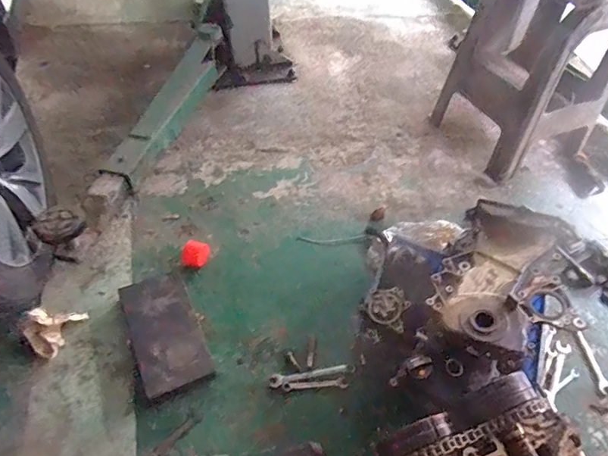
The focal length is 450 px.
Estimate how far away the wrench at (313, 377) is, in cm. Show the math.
Edge pixels: (267, 380), (345, 376)
Actual span across the line of sight ≈ 18.8 cm
Span in pixels = √((345 - 267)² + (380 - 376)²) = 78 px
Depth = focal length × actual span / span in pixels = 450 × 18.8 / 78 = 108.5 cm
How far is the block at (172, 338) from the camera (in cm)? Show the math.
Edge pixels: (141, 280), (182, 391)
Actual span across the line of sight ≈ 28.9 cm
Span in pixels = √((182 - 141)² + (391 - 280)²) = 118 px
Depth = focal length × actual span / span in pixels = 450 × 28.9 / 118 = 110.2 cm
